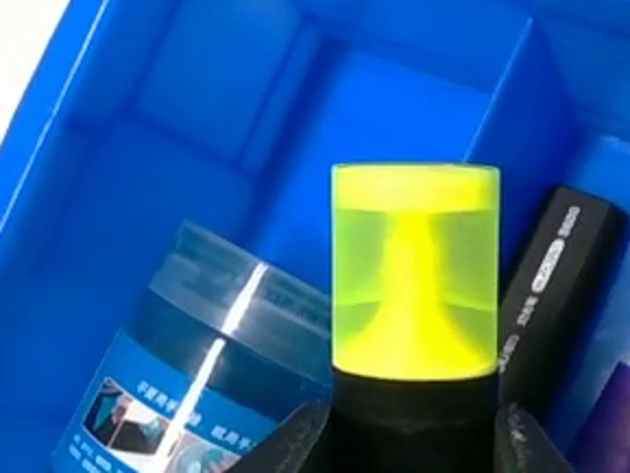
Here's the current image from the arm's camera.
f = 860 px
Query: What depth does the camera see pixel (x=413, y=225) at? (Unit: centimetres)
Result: Looks like 12.2 cm.
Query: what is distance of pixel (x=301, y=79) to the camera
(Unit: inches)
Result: I'd say 10.3 in.
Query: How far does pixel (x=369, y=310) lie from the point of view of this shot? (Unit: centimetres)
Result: Close to 12.7 cm.
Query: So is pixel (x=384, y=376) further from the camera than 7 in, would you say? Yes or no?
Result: no
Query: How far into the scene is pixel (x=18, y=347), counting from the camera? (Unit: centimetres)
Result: That's 20.9 cm.
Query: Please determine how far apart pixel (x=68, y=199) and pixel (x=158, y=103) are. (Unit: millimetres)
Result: Estimated: 32 mm.
